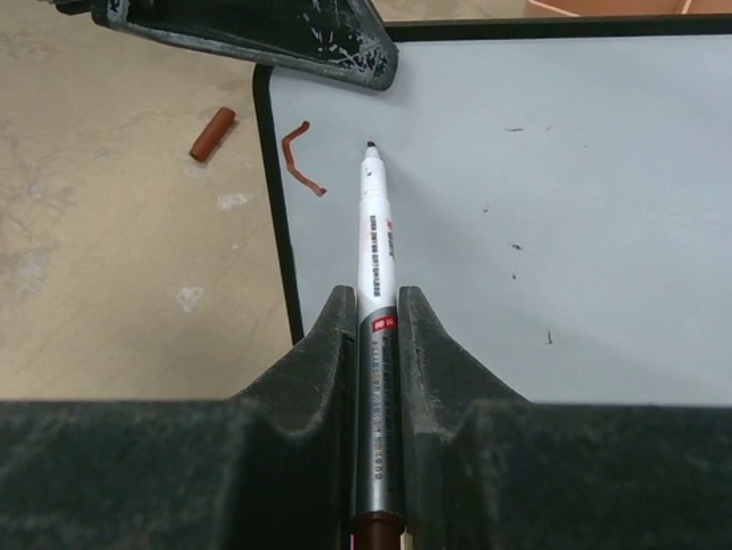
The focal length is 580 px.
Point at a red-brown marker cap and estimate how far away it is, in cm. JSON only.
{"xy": [210, 135], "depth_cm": 39.5}
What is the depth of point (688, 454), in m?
0.033
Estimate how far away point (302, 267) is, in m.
0.229
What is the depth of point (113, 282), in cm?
36.1
